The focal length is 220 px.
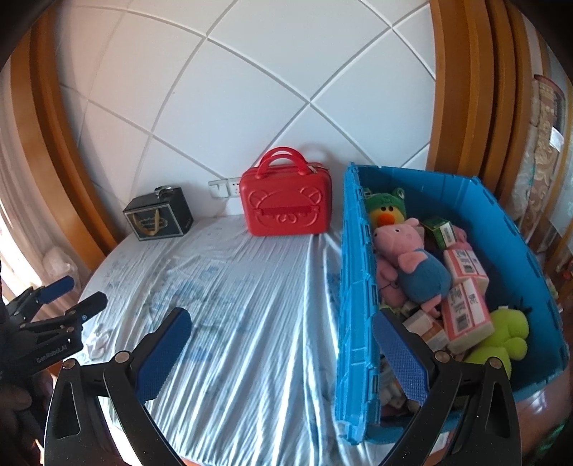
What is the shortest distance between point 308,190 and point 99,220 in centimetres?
100.5

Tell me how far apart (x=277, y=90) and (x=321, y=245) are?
1.754ft

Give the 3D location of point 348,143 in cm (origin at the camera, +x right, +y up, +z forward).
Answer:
(23.2, 35.2, 69.2)

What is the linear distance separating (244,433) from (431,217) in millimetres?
738

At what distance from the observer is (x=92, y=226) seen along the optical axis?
831 mm

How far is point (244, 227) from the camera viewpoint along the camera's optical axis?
85.9 cm

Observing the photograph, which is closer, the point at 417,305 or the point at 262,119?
the point at 417,305

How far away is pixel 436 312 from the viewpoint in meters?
0.319

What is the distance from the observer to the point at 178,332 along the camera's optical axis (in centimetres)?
9.7

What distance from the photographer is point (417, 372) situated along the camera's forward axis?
0.065 m

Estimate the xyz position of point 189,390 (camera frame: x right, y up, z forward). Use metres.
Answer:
(-0.229, -0.362, 0.426)

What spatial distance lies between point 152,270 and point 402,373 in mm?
868

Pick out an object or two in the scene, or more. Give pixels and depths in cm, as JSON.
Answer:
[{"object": "medicine boxes", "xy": [465, 308], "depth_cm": 26.5}, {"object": "blue bin", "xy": [353, 286], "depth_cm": 28.1}]

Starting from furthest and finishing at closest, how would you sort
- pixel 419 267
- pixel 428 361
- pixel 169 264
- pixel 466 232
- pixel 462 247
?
pixel 169 264 > pixel 466 232 > pixel 462 247 > pixel 419 267 > pixel 428 361

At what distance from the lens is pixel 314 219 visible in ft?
2.340

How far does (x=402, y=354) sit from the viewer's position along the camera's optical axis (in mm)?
80

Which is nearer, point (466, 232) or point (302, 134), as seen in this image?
point (466, 232)

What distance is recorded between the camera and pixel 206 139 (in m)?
0.698
